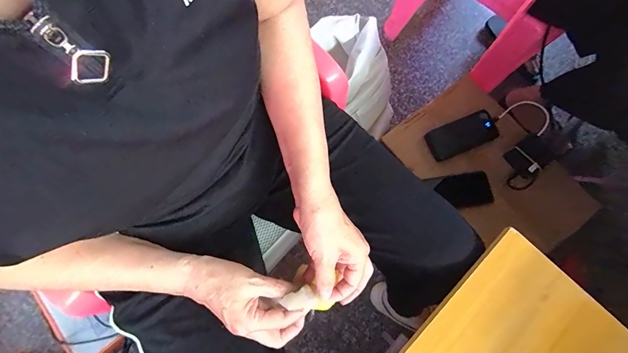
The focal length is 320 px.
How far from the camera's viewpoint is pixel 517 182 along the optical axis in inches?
28.39

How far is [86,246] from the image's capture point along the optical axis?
314 millimetres

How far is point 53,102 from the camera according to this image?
17.0 centimetres

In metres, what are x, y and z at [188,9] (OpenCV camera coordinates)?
(-0.074, -0.098, 0.189)

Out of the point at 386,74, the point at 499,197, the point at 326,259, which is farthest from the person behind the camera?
the point at 386,74

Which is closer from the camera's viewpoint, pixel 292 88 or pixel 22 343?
pixel 292 88

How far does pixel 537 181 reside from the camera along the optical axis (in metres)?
0.714

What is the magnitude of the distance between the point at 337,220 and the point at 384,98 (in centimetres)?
60.1

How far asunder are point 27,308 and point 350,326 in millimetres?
814

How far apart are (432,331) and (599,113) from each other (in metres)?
0.842

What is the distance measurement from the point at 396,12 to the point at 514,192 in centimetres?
62.5

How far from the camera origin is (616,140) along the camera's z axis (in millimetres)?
855

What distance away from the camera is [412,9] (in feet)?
2.987

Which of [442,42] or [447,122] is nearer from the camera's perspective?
[447,122]

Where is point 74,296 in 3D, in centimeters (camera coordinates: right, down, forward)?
(-26.9, 13.4, 36.1)

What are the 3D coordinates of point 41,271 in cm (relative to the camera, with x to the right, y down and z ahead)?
(-25.8, 9.0, 30.5)

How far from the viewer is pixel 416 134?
77.7cm

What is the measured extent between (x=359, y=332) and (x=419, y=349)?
0.500m

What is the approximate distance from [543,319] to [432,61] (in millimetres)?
847

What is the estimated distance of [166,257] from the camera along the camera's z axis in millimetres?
334

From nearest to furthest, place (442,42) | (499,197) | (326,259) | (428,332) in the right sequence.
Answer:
1. (326,259)
2. (428,332)
3. (499,197)
4. (442,42)

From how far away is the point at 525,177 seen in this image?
72.2 centimetres

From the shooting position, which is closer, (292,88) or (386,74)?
(292,88)
